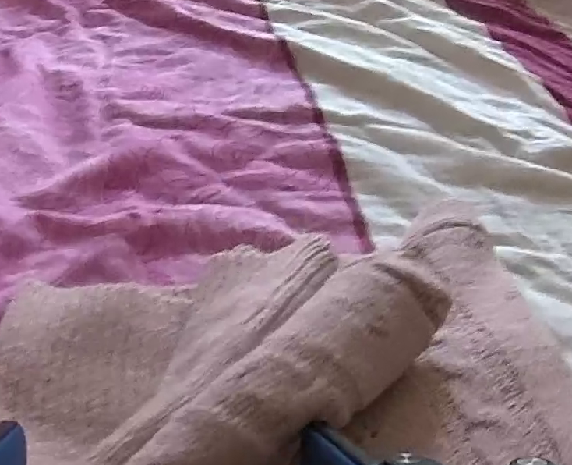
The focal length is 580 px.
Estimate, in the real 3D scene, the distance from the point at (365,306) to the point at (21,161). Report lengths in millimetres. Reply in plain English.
Roughly 262 millimeters in a straight line.

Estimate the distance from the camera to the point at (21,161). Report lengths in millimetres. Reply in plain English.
Somewhere near 343 millimeters.

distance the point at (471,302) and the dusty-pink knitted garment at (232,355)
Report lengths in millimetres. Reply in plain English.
113 millimeters

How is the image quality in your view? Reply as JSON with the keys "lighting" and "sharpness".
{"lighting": "soft daylight-like", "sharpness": "slightly soft"}

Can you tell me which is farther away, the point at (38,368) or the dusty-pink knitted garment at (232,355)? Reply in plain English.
The point at (38,368) is the more distant one.

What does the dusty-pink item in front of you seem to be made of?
Soft knitted fabric

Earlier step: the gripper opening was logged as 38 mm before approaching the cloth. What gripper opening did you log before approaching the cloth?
38 mm

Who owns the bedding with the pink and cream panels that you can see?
Can't tell from the photo

